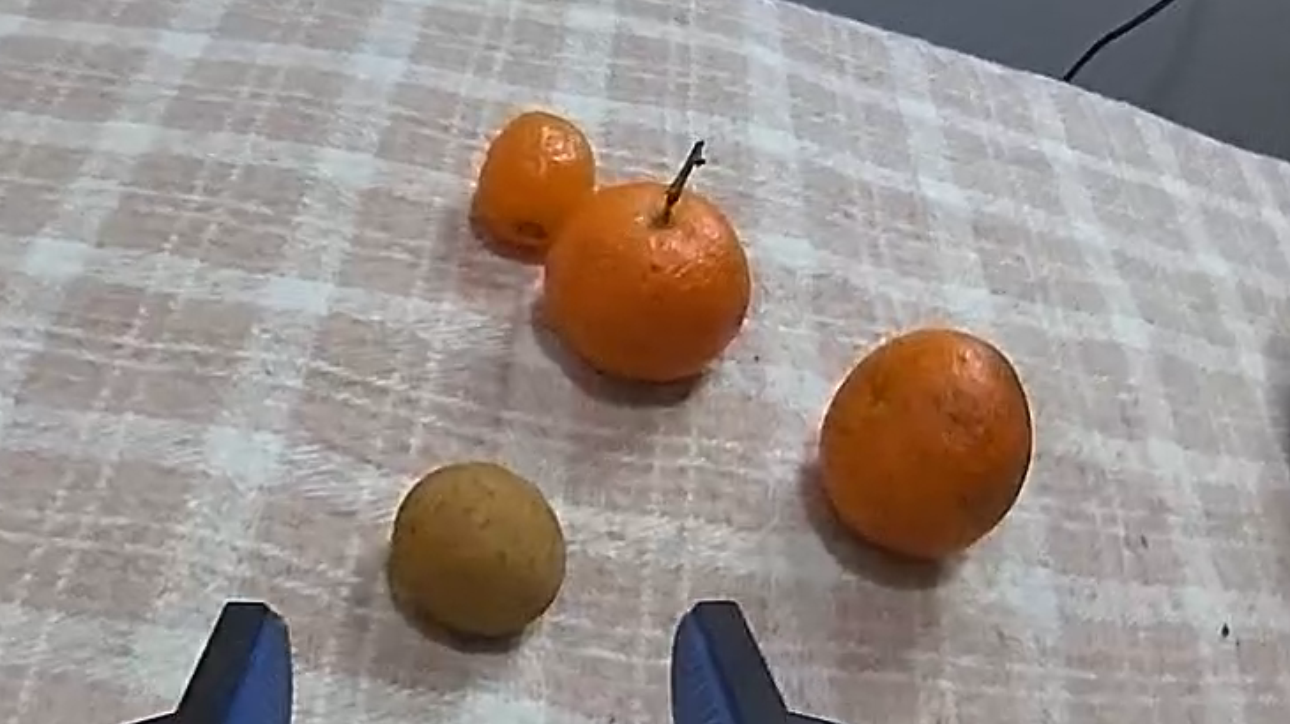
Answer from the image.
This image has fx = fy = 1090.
the small brown round fruit at pixel x=479, y=544 camera distance = 15 cm.
